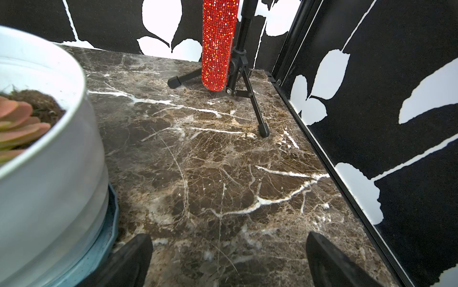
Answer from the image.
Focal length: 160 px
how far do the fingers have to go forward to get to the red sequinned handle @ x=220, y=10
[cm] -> 14.2 centimetres
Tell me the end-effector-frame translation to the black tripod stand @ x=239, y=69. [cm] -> Right by 1.8 centimetres, up by 7.8 centimetres, forward by 21.9 centimetres
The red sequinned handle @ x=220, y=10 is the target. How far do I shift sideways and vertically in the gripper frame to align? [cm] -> Left by 0.8 centimetres, up by 13.1 centimetres
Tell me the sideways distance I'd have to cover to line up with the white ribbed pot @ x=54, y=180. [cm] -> Left by 7.0 centimetres
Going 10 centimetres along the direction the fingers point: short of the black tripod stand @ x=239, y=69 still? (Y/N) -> Y
